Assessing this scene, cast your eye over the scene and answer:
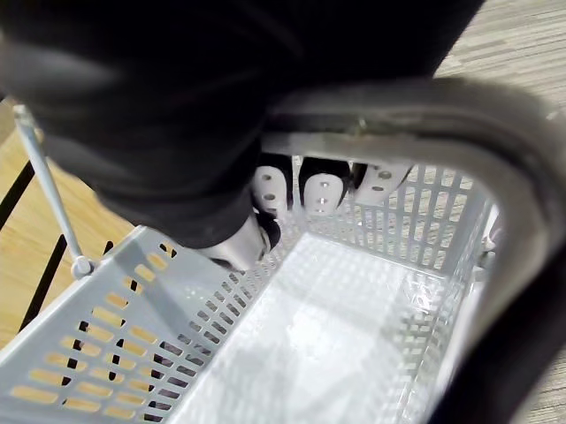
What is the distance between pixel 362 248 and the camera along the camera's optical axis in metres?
0.348

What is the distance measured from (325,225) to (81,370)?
0.932 feet

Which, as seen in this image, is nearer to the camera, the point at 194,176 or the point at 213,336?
the point at 194,176

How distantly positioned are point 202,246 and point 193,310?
7.84 inches

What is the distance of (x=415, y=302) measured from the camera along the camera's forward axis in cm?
30.1

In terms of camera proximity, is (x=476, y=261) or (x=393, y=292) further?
(x=393, y=292)

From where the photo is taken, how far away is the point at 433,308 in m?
0.295

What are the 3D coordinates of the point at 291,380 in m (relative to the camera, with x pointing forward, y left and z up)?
(0.285, -0.016, -0.169)

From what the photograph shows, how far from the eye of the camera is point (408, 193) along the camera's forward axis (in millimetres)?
242

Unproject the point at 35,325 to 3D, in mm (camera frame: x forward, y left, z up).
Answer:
(162, 148, -63)

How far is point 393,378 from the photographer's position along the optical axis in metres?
0.268

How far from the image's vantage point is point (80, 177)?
6.4 cm

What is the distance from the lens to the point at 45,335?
0.166 m

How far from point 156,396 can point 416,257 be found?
1.026 ft

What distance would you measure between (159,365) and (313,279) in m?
0.193

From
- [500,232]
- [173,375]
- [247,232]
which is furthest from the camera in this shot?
[173,375]

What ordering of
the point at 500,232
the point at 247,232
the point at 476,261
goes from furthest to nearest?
the point at 476,261 → the point at 247,232 → the point at 500,232

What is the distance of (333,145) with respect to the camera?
6.6 cm

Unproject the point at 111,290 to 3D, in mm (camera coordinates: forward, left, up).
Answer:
(195, 120, -50)

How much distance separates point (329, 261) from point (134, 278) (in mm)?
234

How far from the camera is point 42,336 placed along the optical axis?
0.540 ft

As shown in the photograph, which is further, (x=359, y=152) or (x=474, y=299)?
(x=474, y=299)

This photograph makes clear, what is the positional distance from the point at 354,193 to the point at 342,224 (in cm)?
23.7
